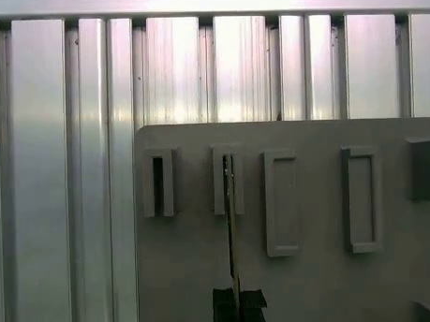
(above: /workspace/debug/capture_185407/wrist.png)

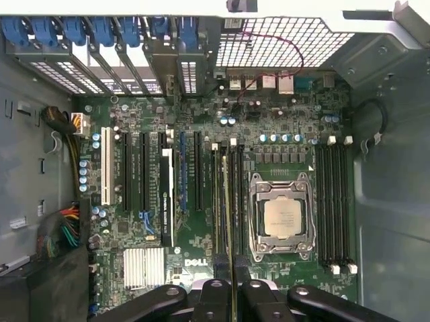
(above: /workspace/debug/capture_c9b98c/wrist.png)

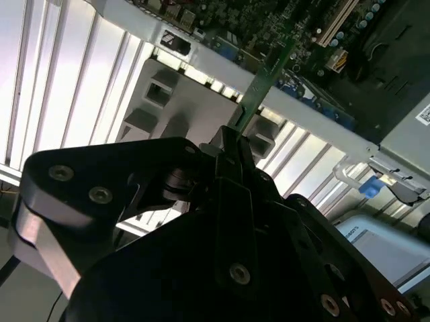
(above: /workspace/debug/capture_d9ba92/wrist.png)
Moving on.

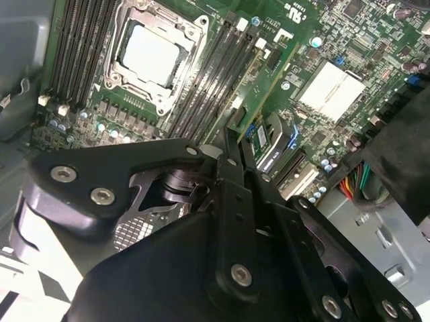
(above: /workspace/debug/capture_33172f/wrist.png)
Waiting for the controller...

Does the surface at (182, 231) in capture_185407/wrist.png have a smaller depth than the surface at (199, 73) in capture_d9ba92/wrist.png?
Yep
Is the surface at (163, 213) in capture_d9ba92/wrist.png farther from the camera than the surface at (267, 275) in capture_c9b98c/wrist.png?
Yep
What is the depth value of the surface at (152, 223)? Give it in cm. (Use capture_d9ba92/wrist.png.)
49.6 cm
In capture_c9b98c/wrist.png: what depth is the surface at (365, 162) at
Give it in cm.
30.4 cm
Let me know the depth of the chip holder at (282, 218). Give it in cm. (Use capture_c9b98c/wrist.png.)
30.4 cm
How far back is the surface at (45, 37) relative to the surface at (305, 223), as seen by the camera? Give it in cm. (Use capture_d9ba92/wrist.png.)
22.4 cm
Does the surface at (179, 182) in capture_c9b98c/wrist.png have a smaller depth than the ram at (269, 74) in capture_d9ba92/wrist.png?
Nope
